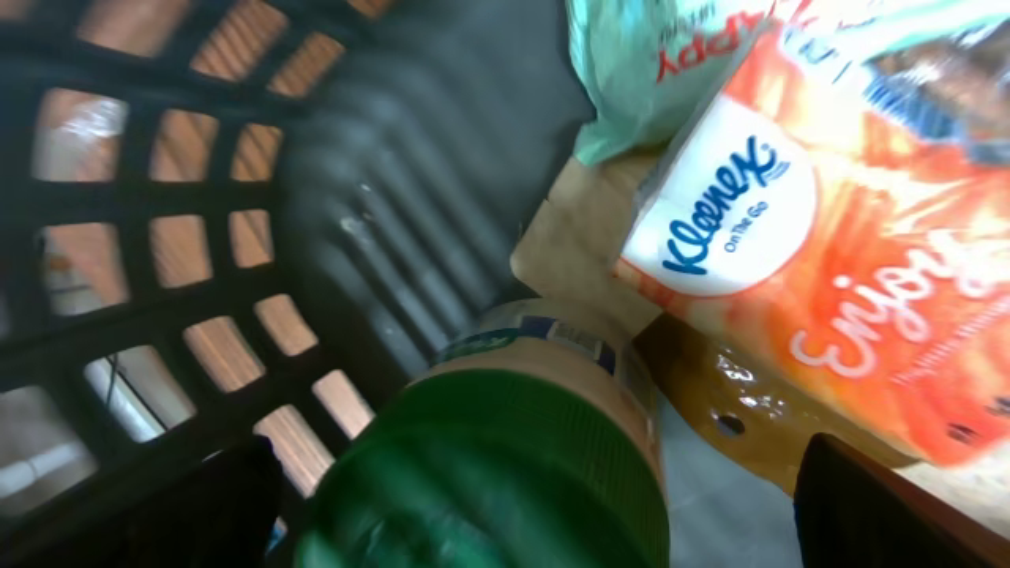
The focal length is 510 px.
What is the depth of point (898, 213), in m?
0.081
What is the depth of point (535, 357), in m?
0.105
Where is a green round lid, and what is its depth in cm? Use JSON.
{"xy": [490, 478], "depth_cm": 7.8}
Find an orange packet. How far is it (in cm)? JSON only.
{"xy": [818, 243], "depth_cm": 8.6}
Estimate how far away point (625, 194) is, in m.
0.131
